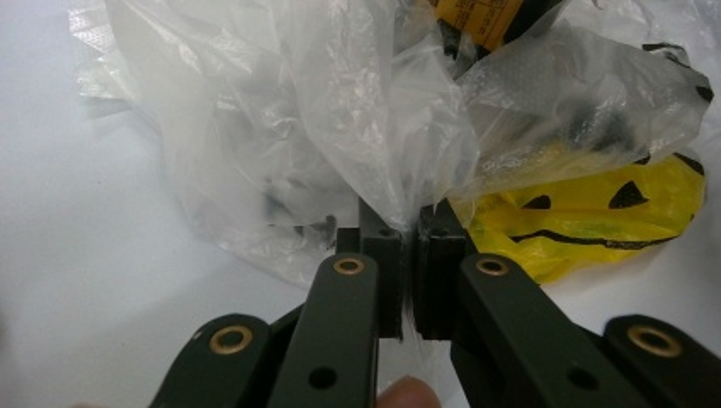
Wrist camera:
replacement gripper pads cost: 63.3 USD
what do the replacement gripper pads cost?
63.3 USD

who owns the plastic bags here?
can't tell from the photo

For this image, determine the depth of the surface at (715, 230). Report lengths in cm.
13.9 centimetres

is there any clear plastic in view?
Yes, there's crumpled see-through plastic in view.

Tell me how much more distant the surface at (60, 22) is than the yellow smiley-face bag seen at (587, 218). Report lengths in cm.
2.3 centimetres

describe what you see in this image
A dark gripper's jaws are closing around crumpled clear plastic on a white surface, with a yellow and black plastic item to the right and a dark item with an orange label at the top.

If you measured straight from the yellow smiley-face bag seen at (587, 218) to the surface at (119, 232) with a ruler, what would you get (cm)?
14.6 centimetres

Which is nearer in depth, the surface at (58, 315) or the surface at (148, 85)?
the surface at (58, 315)

